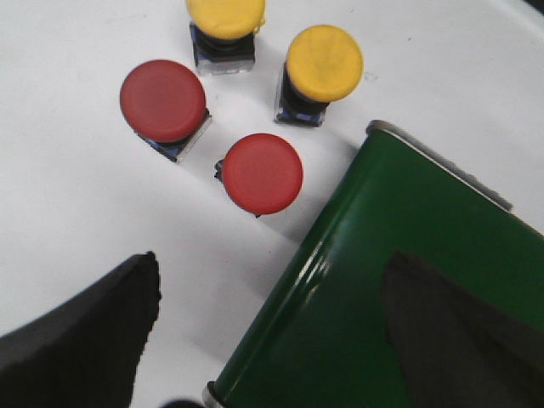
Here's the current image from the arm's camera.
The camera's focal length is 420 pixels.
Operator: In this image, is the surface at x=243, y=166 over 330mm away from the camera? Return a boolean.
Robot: false
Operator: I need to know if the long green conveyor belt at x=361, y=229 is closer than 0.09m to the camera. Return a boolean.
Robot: false
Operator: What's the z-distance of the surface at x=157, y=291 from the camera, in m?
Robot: About 0.117m from the camera.
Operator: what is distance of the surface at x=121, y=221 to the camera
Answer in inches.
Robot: It's roughly 10.1in from the lens.
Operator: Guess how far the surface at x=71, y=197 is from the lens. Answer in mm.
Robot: Looks like 253mm.
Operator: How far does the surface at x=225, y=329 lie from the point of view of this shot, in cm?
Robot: Roughly 26.0cm from the viewpoint.
